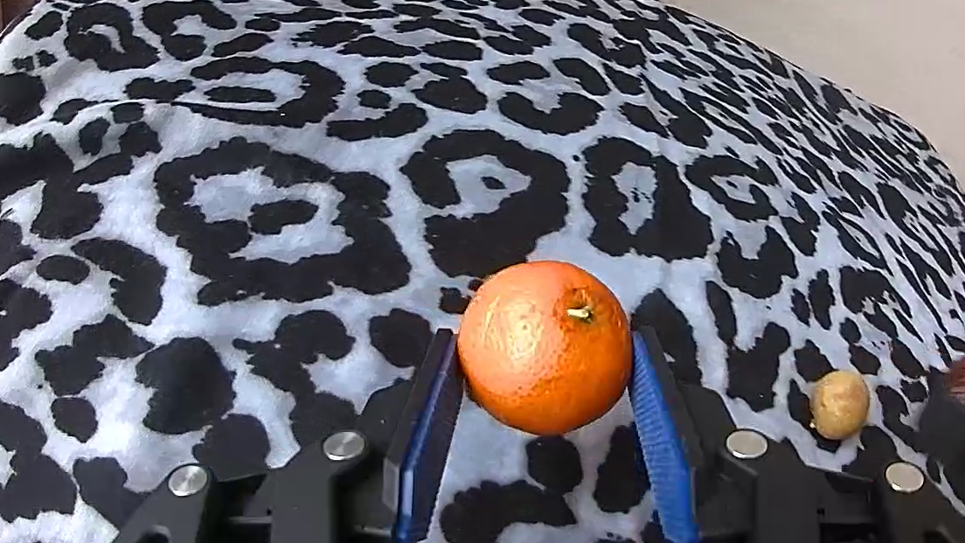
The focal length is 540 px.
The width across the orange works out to 4 cm.
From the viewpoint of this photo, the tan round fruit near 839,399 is 18 cm away.
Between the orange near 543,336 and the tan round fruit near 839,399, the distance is 15 cm.
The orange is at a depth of 10 cm.
